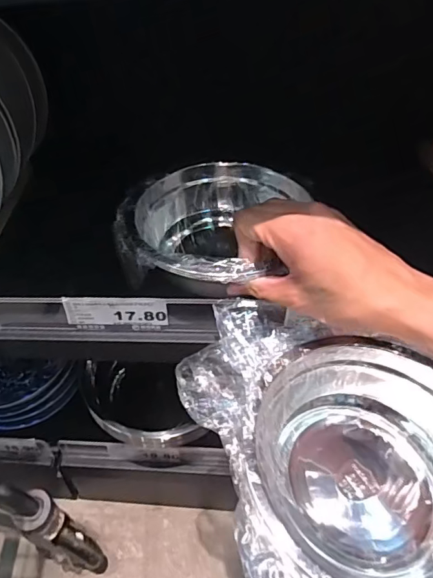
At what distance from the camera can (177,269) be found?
36.7cm

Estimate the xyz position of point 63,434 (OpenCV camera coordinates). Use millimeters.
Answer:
(-198, 185, 582)

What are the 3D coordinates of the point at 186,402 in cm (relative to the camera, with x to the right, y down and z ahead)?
(-2.4, 8.1, 34.2)

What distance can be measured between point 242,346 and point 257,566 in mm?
143

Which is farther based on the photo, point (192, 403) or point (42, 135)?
point (42, 135)

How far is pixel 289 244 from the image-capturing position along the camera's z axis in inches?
12.87

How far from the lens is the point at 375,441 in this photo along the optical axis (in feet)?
1.321

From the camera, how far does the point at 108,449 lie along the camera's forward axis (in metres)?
0.590

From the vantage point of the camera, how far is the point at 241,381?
357 millimetres

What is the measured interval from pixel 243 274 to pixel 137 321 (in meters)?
0.109

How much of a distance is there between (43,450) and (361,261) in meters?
0.477

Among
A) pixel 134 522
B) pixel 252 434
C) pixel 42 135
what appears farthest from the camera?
pixel 134 522

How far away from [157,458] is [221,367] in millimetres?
292

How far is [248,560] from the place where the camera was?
29.8cm

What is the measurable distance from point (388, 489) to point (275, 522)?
4.54 inches

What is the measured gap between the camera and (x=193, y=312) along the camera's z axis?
1.353 feet

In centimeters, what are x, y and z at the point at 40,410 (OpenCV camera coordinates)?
(-22.4, 15.1, 56.7)

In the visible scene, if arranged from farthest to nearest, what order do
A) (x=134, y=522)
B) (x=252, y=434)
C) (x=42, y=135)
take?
1. (x=134, y=522)
2. (x=42, y=135)
3. (x=252, y=434)

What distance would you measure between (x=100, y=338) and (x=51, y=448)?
264 mm

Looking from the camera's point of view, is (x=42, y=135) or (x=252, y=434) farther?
(x=42, y=135)

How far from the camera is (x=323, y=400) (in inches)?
16.11

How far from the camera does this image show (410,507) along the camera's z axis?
0.373 metres
